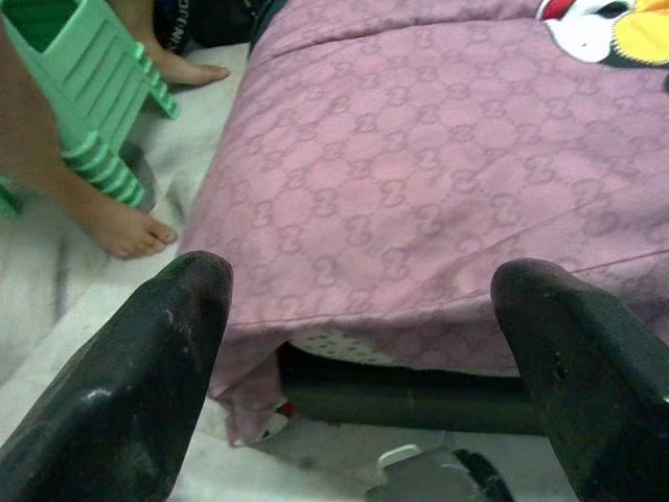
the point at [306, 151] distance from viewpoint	9 in.
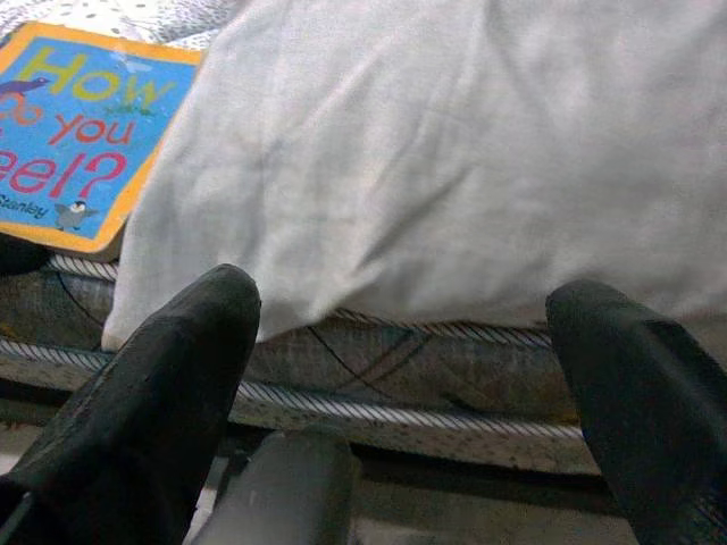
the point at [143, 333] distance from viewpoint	3 in.
